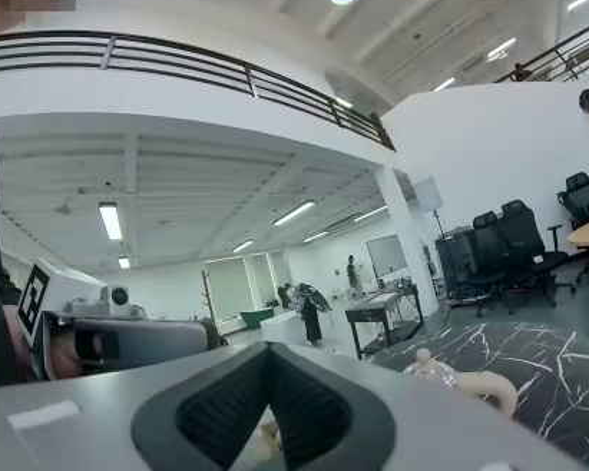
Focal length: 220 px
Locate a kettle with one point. (x=452, y=378)
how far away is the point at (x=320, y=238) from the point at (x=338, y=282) Roughly 1.52 m
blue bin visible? No
